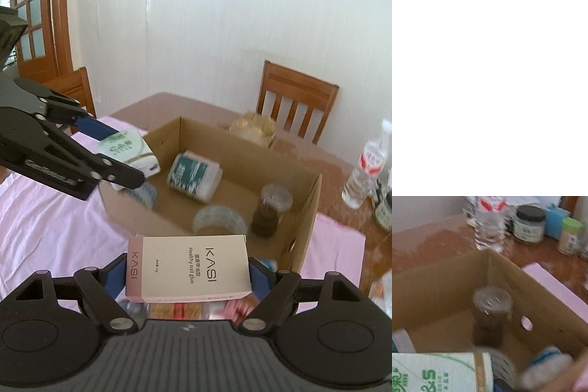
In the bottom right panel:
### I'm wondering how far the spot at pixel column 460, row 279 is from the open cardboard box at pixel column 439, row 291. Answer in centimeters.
3.7 centimeters

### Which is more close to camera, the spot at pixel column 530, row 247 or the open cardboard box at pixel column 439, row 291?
The open cardboard box at pixel column 439, row 291

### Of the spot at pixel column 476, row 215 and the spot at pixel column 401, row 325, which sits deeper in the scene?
The spot at pixel column 476, row 215

